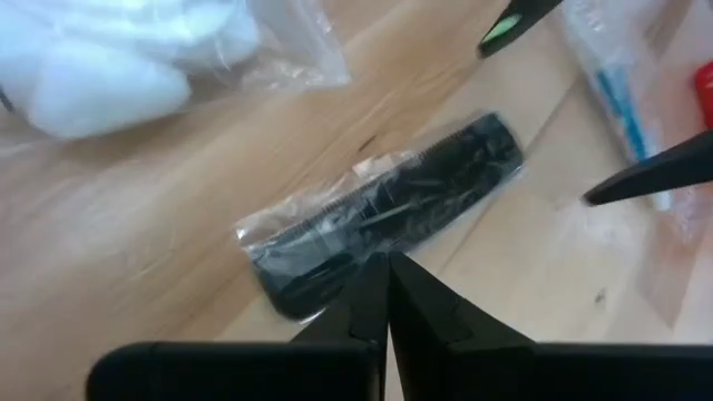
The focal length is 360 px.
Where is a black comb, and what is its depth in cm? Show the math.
Pixel: (402, 207)
Edge pixels: (371, 182), (409, 249)
Size in the image = √((409 − 371)² + (249 − 182)²) = 77 px
Actual size ≈ 2.9 cm
Distance from the camera = focal length × actual size ÷ size in the image = 360 × 2.9 ÷ 77 = 13.6 cm
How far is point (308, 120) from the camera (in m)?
0.13
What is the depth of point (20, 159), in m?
0.09
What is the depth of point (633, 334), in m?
0.18
